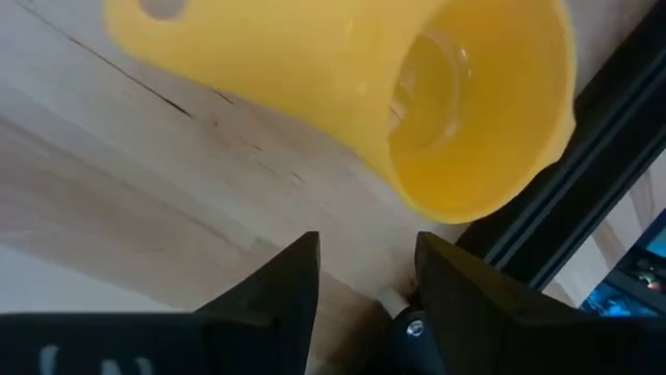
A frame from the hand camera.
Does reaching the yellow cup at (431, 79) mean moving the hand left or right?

Right

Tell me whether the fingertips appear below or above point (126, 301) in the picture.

Above

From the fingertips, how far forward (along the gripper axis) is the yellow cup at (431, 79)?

54 millimeters

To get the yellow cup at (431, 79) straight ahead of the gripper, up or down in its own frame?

Up

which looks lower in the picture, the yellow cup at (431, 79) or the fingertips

The fingertips

